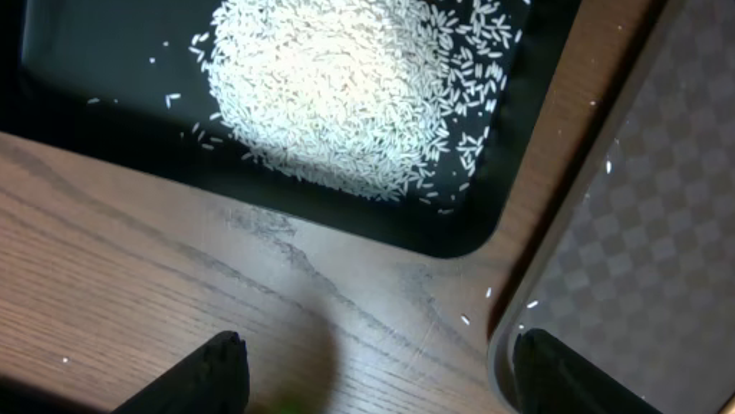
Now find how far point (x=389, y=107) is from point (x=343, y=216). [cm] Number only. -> 6.1
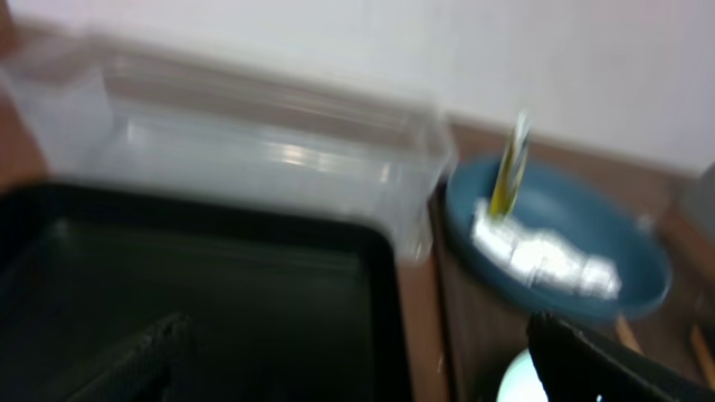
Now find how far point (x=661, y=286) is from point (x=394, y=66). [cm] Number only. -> 42.7
